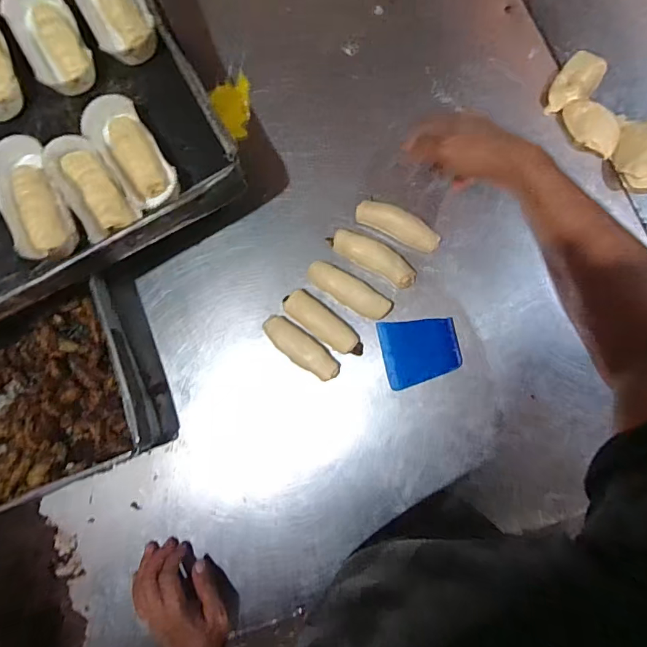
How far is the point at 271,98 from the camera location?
0.57 meters

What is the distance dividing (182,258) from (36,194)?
6.69 inches

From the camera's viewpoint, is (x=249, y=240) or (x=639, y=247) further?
(x=249, y=240)

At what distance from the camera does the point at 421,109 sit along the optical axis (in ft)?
1.78

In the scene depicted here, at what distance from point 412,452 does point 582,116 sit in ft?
1.46

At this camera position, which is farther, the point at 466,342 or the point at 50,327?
the point at 50,327

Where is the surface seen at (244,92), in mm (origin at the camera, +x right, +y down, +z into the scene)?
(-103, -300, 570)

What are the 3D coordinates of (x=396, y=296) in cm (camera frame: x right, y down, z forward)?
(8.8, -3.3, 52.4)

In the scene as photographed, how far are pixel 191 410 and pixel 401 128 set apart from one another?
0.44 metres

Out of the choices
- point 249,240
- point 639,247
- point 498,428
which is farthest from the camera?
point 249,240

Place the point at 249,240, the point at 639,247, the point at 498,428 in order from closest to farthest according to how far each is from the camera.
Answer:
the point at 639,247 < the point at 498,428 < the point at 249,240

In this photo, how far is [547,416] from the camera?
1.610 ft

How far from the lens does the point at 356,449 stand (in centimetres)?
53.3

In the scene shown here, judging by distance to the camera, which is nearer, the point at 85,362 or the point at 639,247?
the point at 639,247

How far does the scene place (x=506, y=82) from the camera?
0.55 meters

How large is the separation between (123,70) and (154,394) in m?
0.40

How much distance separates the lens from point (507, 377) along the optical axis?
19.91 inches

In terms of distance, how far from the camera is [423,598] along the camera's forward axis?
0.27 metres

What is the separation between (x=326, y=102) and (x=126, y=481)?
1.792ft

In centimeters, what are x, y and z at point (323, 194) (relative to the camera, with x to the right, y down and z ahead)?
(0.0, -16.4, 55.7)

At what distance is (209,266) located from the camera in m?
0.56

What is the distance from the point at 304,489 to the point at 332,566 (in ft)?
0.30

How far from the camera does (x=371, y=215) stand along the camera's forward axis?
20.50 inches
